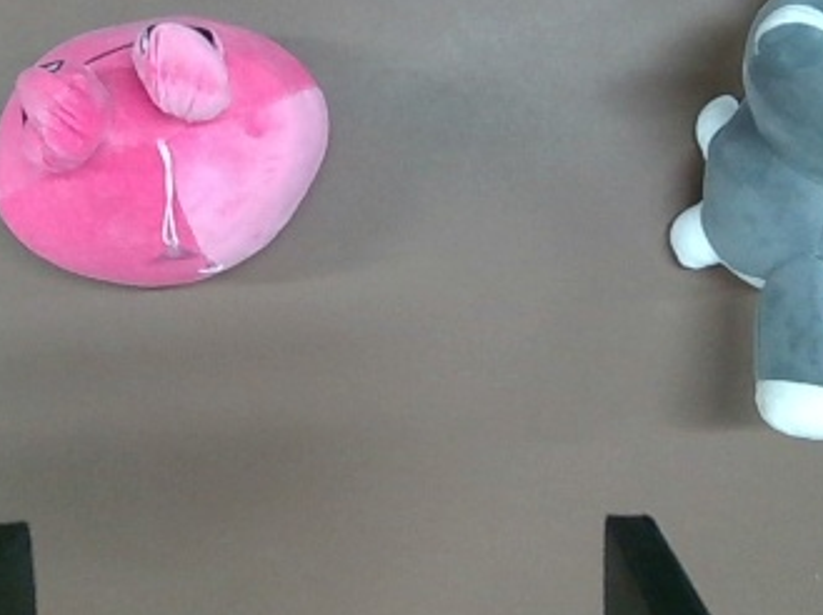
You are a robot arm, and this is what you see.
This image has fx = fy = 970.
My fingers reach the toy at (158, 148) once I move 96 millimeters left, 41 millimeters up and 314 millimeters forward.
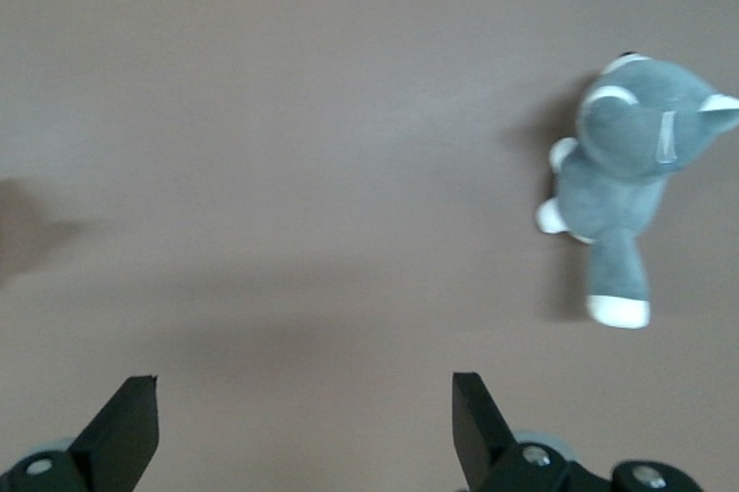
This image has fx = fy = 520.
My fingers reach the toy at (649, 114) once I move 286 millimeters right, 97 millimeters up and 297 millimeters forward.
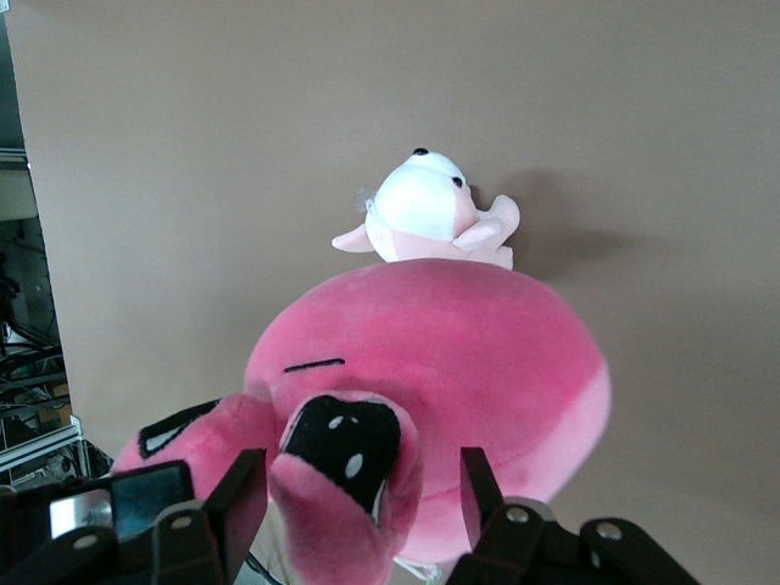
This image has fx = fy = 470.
My fingers reach the toy at (421, 216) once I move 37 millimeters right, 98 millimeters up and 258 millimeters forward.
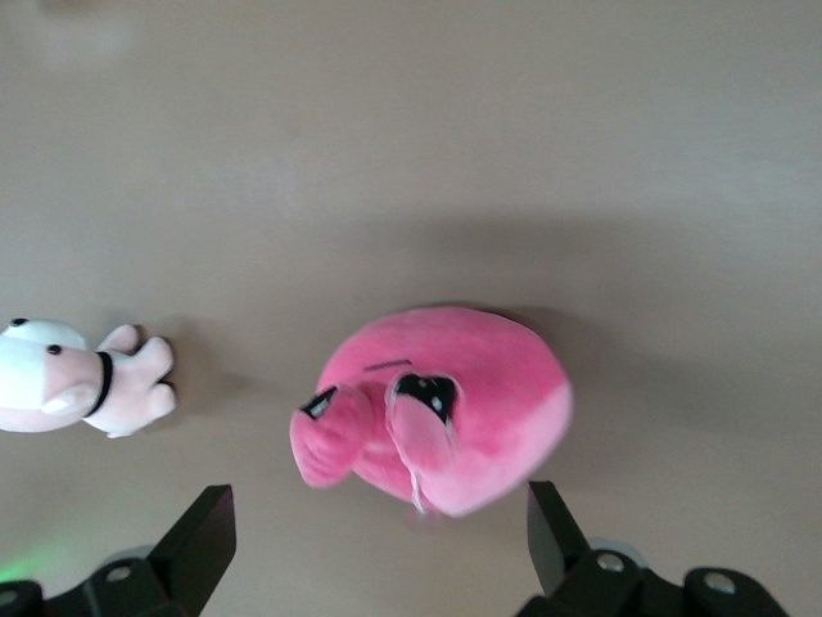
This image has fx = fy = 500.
My fingers reach the toy at (441, 404) once I move 25 millimeters right, 2 millimeters up and 90 millimeters forward.
